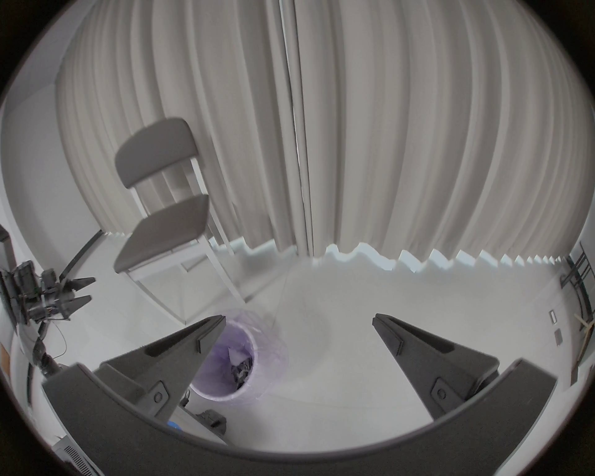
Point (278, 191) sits 28.2 in from the camera.
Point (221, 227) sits 32.9 in from the camera.
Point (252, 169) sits 26.6 in from the camera.
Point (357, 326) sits 22.7 in from the camera.
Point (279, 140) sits 23.7 in from the camera.
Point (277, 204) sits 29.2 in from the camera.
